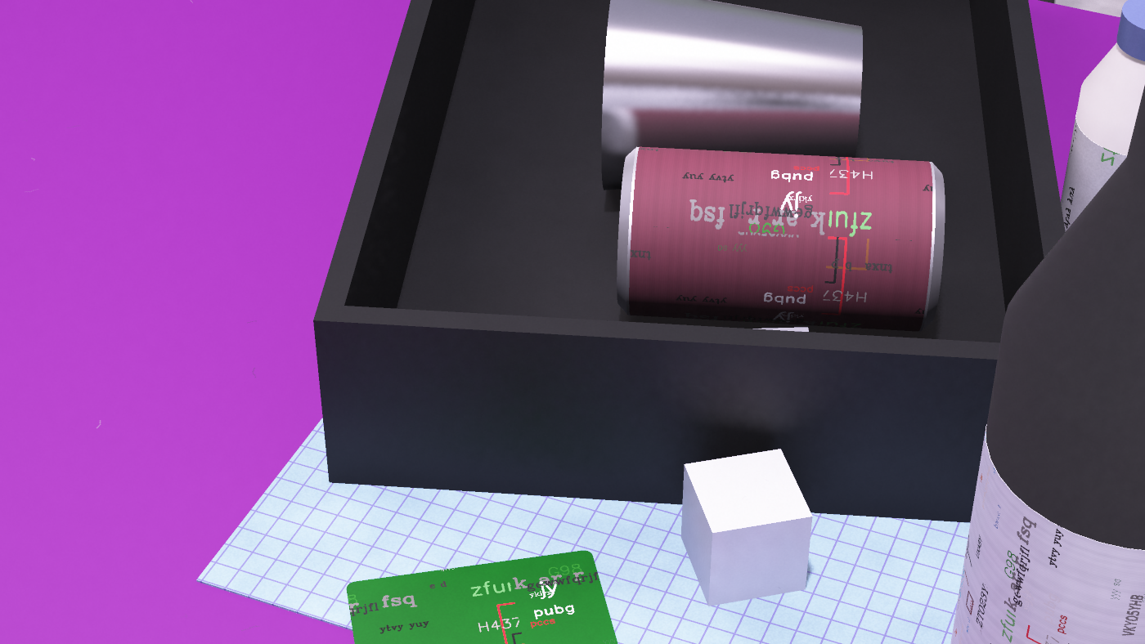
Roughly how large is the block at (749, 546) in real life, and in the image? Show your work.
Physical size ~ 4.8 cm
Endpoints: (735, 456), (758, 596)
Size in pixels = sqrt((758 - 735)**2 + (596 - 456)**2) = 142 px
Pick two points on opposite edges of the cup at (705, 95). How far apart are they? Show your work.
Physical size ~ 10.4 cm
Endpoints: (603, 95), (860, 95)
Size in pixels = 860 - 603 = 257 px
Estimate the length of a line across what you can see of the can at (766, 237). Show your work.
Physical size ~ 12.2 cm
Endpoints: (618, 229), (943, 247)
Size in pixels = sqrt((943 - 618)**2 + (247 - 229)**2) = 325 px
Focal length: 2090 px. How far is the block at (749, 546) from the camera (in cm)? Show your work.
Depth = focal length * physical size / size in pixels = 2090 * 4.8 / 142 = 70.6 cm
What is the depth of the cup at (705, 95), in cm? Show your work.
Depth = focal length * physical size / size in pixels = 2090 * 10.4 / 257 = 84.6 cm
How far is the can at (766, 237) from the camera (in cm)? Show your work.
Depth = focal length * physical size / size in pixels = 2090 * 12.2 / 325 = 78.5 cm
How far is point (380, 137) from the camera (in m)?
0.801
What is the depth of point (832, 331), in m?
0.823
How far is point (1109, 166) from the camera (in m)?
0.805
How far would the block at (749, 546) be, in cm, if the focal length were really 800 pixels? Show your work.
Depth = focal length * physical size / size in pixels = 800 * 4.8 / 142 = 27.0 cm
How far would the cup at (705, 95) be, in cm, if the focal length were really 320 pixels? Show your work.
Depth = focal length * physical size / size in pixels = 320 * 10.4 / 257 = 12.9 cm
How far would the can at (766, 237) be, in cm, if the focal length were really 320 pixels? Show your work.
Depth = focal length * physical size / size in pixels = 320 * 12.2 / 325 = 12.0 cm
